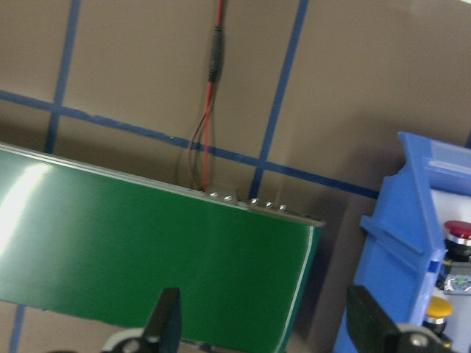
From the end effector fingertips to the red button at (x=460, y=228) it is 0.313 meters.
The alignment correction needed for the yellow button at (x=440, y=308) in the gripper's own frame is 0.211 meters right and 0.109 meters down.
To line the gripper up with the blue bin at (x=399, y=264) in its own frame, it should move 0.142 meters right and 0.042 meters down.
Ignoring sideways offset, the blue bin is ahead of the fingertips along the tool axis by 0.163 meters.
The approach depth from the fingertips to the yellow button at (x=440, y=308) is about 0.207 meters.
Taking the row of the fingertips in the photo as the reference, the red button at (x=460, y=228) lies above it.
